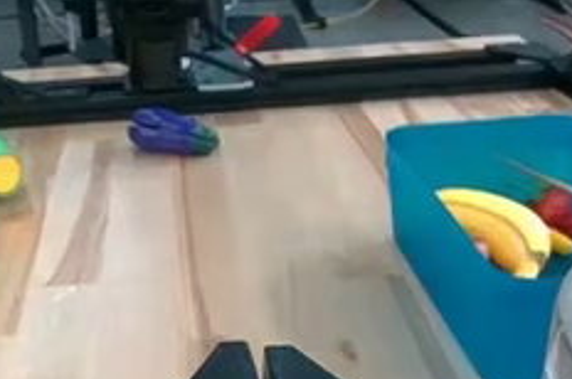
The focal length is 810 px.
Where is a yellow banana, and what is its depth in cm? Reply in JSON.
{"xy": [491, 217], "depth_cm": 46.1}
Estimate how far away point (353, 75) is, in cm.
78.7
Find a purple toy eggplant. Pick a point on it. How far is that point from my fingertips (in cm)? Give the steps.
Where the fingertips would meet: at (277, 376), depth ≈ 10.9 cm
Purple toy eggplant: at (163, 131), depth ≈ 65.5 cm
Ahead = object depth - fingertip depth = 65.5 - 10.9 = 54.6 cm
Right of the fingertips ≈ -4.0 cm
Down from the fingertips ≈ -10.6 cm
Distance = √(ahead² + right² + down²) = √(54.6² + (-4.0)² + (-10.6)²) = 55.8 cm
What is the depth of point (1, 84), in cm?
74.9
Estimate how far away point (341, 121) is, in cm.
71.4
